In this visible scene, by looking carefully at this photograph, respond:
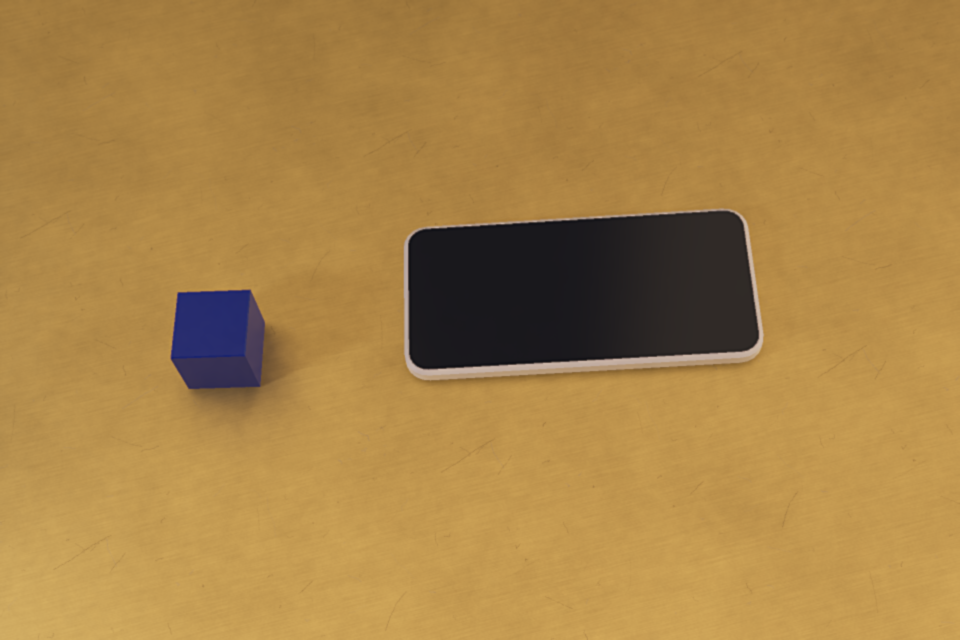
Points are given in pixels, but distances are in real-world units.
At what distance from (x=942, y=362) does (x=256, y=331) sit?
0.296 metres

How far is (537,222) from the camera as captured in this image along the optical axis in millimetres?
627

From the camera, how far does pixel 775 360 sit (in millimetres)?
597

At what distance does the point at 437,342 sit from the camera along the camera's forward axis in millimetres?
602

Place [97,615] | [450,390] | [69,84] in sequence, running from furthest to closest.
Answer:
[69,84], [450,390], [97,615]

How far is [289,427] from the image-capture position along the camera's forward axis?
23.51 inches

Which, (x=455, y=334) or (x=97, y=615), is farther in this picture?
(x=455, y=334)

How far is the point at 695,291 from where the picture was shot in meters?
0.606

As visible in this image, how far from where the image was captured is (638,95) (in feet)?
2.183

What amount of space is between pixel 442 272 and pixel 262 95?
0.141 m

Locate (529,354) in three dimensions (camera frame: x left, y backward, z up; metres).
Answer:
(-0.021, -0.597, -0.015)

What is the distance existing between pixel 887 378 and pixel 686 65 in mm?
185

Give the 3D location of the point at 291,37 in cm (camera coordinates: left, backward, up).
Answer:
(9.5, -69.5, 14.2)

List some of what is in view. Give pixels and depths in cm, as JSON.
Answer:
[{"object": "block", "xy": [218, 339], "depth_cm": 58.3}]

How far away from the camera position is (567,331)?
60.1 cm

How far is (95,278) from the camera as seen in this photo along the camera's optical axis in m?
0.638

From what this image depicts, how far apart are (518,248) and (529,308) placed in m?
0.031

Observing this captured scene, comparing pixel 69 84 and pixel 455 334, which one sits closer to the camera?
pixel 455 334
